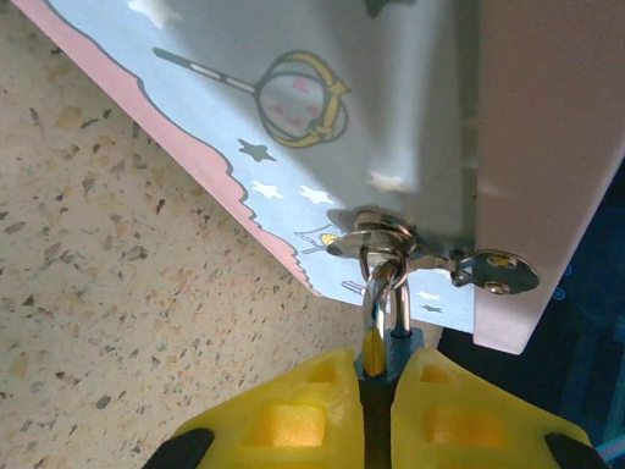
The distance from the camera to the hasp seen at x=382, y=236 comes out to 9.1 centimetres.
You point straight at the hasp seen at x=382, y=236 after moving 0.1 centimetres to the right and 2.6 centimetres up.
